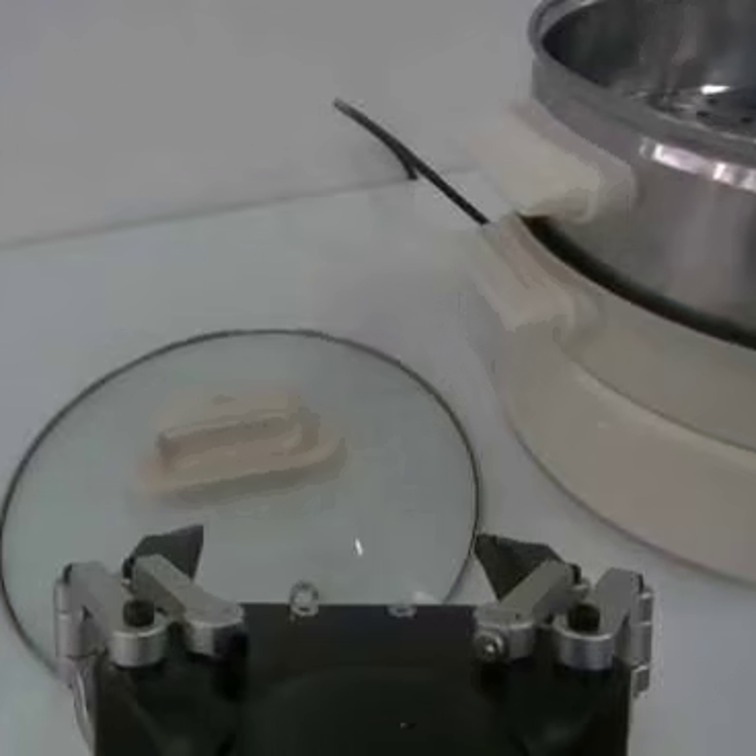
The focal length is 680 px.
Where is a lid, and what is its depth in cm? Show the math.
Location: (272, 436)
Edge pixels: (0, 515), (469, 446)
Apparent size = sqrt((469 - 0)^2 + (515 - 446)^2) = 474 px
Physical size: about 28.4 cm
Depth = focal length * physical size / apparent size = 680 * 28.4 / 474 = 40.7 cm
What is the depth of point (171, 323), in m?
0.520
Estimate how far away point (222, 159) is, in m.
0.614
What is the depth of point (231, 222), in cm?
62.5
